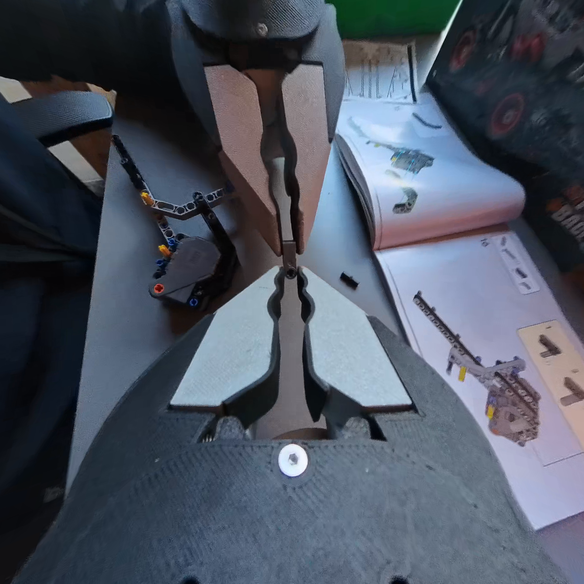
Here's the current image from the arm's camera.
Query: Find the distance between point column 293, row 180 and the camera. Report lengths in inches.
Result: 5.6 inches.
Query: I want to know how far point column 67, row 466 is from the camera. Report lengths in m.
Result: 0.205 meters.
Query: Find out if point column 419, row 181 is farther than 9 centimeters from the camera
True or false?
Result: True.
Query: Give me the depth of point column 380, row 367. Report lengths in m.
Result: 0.075 meters.
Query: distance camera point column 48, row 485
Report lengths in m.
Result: 0.196 meters.
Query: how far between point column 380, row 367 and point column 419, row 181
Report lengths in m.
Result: 0.188 meters.
